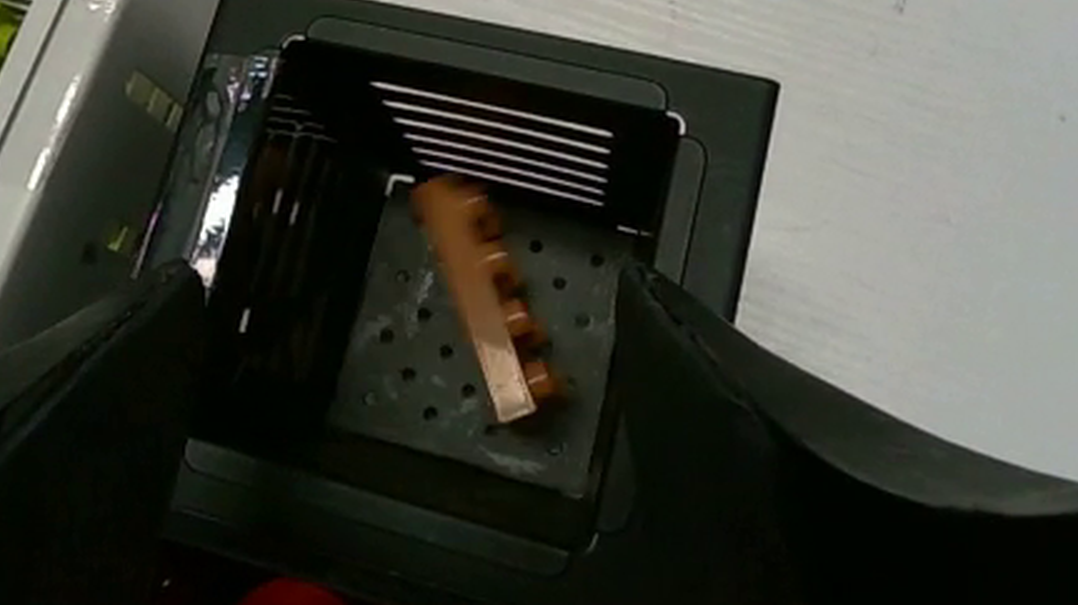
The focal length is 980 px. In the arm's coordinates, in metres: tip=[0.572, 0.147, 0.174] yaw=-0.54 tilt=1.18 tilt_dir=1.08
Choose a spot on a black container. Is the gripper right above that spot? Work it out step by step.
Black container: at (328, 388)
Spot straight below the gripper: (473, 364)
Error right in the image ~ -0.041 m
Error up in the image ~ -0.006 m
Image right, in the arm's axes = (cos(yaw), sin(yaw)) = (cos(-0.54), sin(-0.54)) = (0.858, -0.514)
Image up, in the arm's axes = (-sin(yaw), cos(yaw)) = (0.514, 0.858)
Move = error right * image right + error up * image up = -0.041 * (0.858, -0.514) + (-0.006) * (0.514, 0.858) = (-0.038, 0.016) m
New position = tip + move = (0.572, 0.147) + (-0.038, 0.016) = (0.534, 0.163) m
Distance to move = sqrt((-0.038)**2 + 0.016**2) = 0.041 m
Lined up (within 0.02 m)? 0.041 >= 0.02, so no
